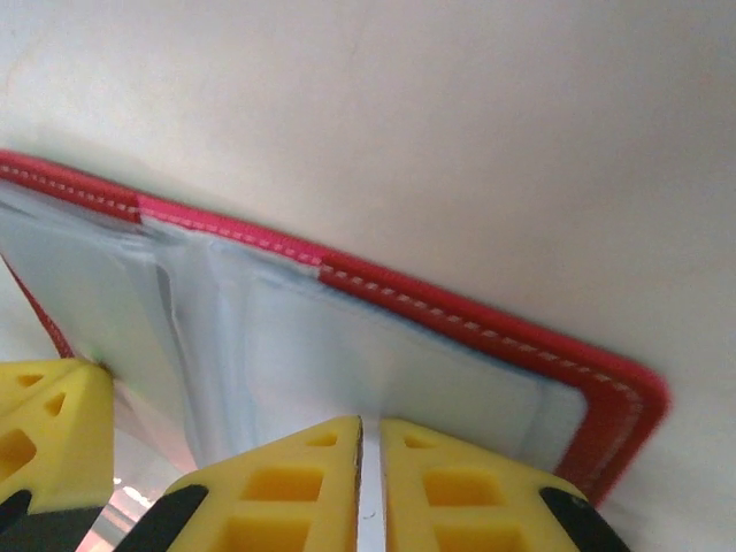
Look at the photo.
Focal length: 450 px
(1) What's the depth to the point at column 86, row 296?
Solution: 0.128 m
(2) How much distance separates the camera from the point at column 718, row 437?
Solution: 0.066 m
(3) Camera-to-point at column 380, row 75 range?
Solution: 0.063 m
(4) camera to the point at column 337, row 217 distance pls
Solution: 0.079 m
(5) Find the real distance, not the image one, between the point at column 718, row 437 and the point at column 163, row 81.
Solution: 0.108 m
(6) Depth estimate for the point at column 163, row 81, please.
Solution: 0.082 m
